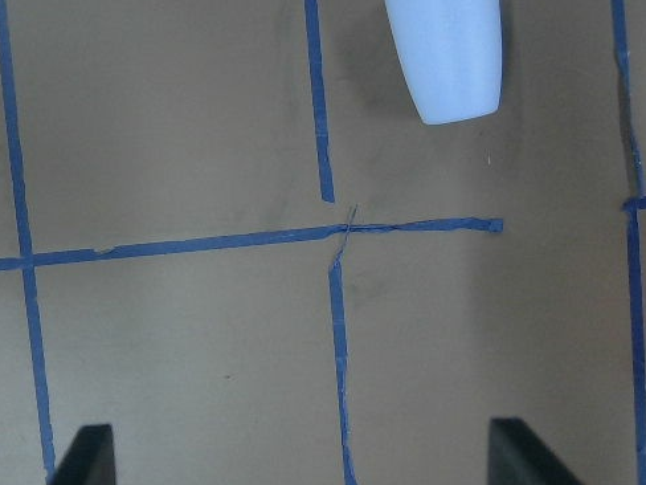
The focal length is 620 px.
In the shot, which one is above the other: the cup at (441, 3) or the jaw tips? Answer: The cup at (441, 3)
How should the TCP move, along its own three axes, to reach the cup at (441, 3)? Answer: 11.2 centimeters right, 17.1 centimeters up, 27.0 centimeters forward
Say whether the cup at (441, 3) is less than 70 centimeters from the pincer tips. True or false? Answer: True
